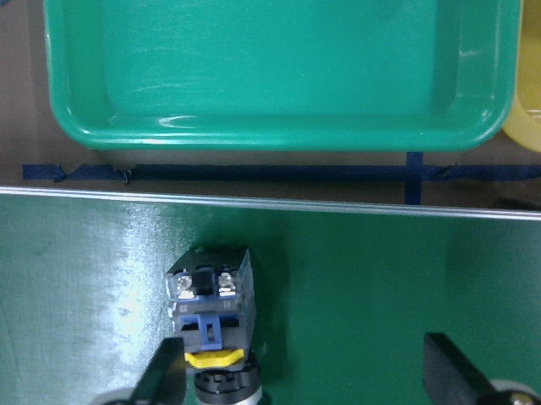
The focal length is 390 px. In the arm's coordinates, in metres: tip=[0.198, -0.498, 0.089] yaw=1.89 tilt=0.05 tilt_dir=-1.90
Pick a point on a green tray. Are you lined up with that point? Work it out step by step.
Green tray: pixel (281, 75)
Where the gripper would land: (299, 319)
Offset right in the image ≈ -0.008 m
Offset up in the image ≈ 0.126 m
Image right, in the arm's axes = (cos(yaw), sin(yaw)) = (cos(1.89), sin(1.89)) = (-0.314, 0.949)
Image up, in the arm's axes = (-sin(yaw), cos(yaw)) = (-0.949, -0.314)
Move = offset right · image right + offset up · image up = -0.008 · (-0.314, 0.949) + 0.126 · (-0.949, -0.314) = (-0.117, -0.047) m
Goal = tip + move = (0.198, -0.498) + (-0.117, -0.047) = (0.081, -0.545) m
Length of the move = √((-0.117)² + (-0.047)²) = 0.126 m
Lined up (within 0.02 m)? 0.126 ≥ 0.02, so no
